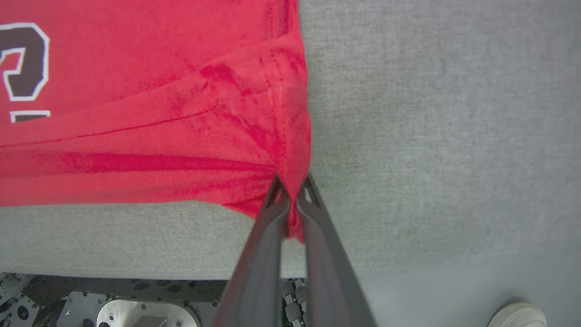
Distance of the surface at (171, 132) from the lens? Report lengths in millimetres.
That's 119 mm.
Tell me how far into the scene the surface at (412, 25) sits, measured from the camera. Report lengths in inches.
4.5 in, roughly.
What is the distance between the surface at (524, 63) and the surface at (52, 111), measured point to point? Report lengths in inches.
I'd say 10.5 in.
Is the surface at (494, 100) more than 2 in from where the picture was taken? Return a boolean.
true
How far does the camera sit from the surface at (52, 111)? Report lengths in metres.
It's about 0.123 m away.
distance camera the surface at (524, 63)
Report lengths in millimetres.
About 115 mm.
